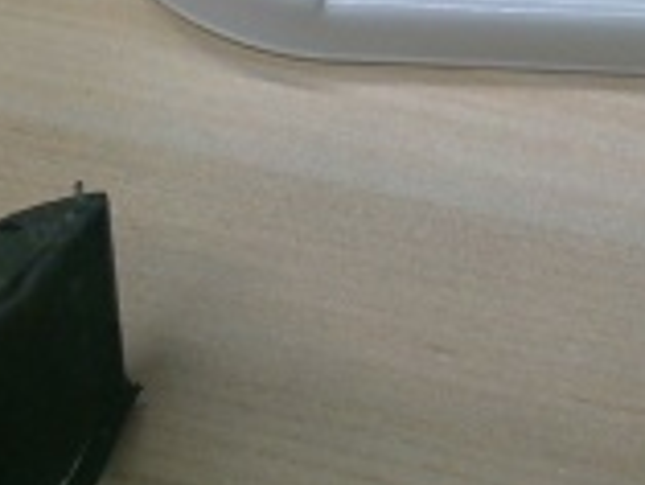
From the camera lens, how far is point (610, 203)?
0.108 m

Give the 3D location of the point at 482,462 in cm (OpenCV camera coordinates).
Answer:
(1.8, 2.4, 9.7)

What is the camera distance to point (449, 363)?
10.2cm

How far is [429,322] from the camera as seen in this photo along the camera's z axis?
0.104 metres

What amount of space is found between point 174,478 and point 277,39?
5.6 centimetres

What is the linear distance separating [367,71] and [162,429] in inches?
2.07

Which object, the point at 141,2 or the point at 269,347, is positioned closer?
the point at 269,347

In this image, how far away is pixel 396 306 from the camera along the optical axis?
0.105 metres

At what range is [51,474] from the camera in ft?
0.253

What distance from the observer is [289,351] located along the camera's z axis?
10.4 centimetres

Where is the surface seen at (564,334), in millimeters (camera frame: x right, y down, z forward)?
(28, 11, 102)

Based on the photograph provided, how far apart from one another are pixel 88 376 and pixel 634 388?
5.8 centimetres

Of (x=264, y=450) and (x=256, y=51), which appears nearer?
(x=264, y=450)

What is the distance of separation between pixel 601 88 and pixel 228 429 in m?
0.064

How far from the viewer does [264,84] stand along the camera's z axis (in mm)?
120

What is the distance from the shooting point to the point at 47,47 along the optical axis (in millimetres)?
126

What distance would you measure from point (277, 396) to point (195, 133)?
0.121ft

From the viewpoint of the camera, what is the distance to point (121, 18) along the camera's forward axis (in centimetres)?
12.7

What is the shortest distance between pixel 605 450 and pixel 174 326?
1.99 inches

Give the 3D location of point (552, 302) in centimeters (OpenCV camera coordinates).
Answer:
(2.7, 0.7, 10.3)
